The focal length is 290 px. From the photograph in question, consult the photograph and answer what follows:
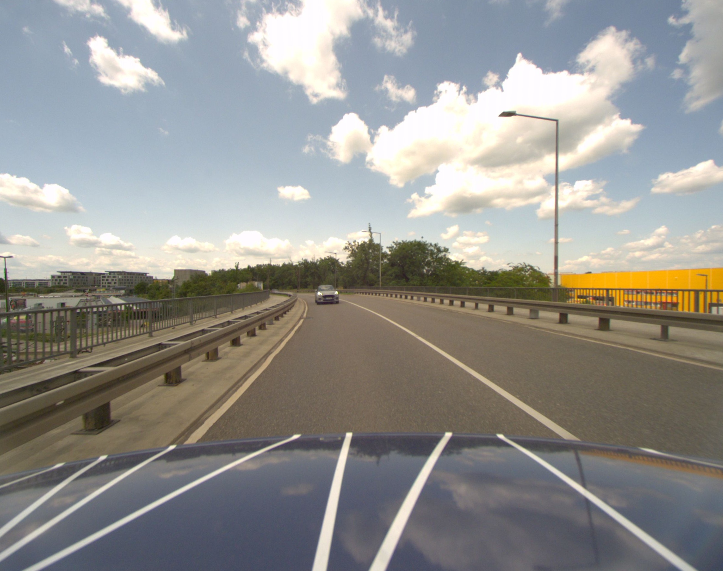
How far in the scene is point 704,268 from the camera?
273 ft

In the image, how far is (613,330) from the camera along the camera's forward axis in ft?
28.6

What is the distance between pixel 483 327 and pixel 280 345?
6.87 meters

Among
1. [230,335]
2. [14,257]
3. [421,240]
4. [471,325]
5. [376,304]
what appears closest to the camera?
[230,335]

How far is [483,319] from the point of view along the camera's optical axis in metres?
11.9

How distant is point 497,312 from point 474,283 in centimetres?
3566

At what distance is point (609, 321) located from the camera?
7.20m

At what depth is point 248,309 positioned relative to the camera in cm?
1846

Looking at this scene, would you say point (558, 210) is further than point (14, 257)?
No

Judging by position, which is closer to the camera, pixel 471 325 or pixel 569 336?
pixel 569 336

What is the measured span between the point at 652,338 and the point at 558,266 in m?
6.44

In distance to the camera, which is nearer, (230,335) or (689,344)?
(230,335)

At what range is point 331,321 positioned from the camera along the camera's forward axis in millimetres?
13355

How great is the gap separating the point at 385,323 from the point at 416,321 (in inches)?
55.1

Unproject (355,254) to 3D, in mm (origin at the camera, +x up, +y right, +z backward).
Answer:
(5865, -1201, -54796)

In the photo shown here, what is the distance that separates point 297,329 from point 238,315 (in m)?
5.37

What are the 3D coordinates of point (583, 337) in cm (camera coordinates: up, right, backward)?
(-134, 575, -787)

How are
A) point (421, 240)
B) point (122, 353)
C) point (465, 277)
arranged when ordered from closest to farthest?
point (122, 353) < point (421, 240) < point (465, 277)

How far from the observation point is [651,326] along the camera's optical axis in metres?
6.35

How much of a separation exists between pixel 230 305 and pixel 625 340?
14.8 meters

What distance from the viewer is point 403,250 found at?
4242 cm

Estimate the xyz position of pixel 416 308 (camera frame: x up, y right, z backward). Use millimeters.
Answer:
(-1425, 3323, -18091)

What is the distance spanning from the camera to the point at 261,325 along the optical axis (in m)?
8.10
